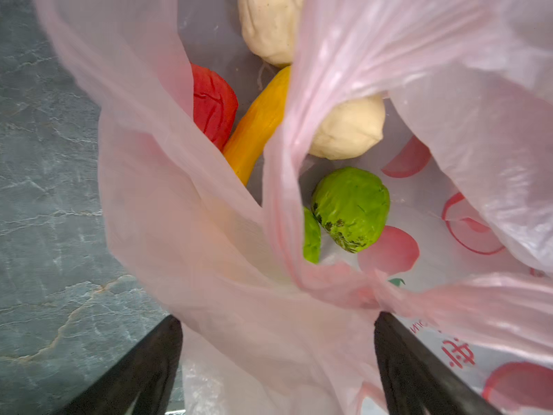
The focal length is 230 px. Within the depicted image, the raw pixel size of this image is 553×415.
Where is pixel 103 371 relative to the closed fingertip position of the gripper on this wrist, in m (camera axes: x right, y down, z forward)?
(-0.167, 0.101, 0.136)

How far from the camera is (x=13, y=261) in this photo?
0.636 feet

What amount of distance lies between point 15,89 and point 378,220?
29.5 centimetres

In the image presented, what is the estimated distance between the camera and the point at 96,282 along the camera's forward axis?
0.700 ft

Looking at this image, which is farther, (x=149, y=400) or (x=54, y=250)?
(x=54, y=250)

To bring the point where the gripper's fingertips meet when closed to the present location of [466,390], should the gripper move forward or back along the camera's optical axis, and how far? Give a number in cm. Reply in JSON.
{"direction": "back", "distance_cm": 3.6}

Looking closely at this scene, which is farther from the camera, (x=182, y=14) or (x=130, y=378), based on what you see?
(x=182, y=14)

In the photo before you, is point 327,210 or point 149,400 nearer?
point 149,400

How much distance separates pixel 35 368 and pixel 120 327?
0.073 meters

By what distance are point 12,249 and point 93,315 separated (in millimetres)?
81

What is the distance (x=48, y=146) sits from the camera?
18.2 centimetres

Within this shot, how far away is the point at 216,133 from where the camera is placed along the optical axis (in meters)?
0.168

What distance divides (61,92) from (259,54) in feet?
0.508

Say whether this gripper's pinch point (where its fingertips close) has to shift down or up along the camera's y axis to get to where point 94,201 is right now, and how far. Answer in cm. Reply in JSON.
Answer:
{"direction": "up", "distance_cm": 5.2}

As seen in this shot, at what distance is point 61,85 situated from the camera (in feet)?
0.577

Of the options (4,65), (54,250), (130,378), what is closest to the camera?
(130,378)

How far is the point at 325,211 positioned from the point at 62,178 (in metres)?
0.220

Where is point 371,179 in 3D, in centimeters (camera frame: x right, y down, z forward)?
(8.4, -2.4, 20.3)

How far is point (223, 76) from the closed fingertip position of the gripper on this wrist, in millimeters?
193

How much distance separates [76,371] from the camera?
0.741 feet

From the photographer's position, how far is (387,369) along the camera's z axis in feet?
0.270

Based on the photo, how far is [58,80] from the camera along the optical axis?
17.5cm

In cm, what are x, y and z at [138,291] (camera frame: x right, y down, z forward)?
(-13.0, 7.3, 22.4)

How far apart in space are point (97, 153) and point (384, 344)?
0.230 meters

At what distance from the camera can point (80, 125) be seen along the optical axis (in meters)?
0.184

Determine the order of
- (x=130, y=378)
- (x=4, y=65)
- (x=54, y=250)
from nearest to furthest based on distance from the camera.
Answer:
(x=130, y=378) < (x=4, y=65) < (x=54, y=250)

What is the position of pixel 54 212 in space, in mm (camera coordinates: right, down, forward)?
(-182, 4, 193)
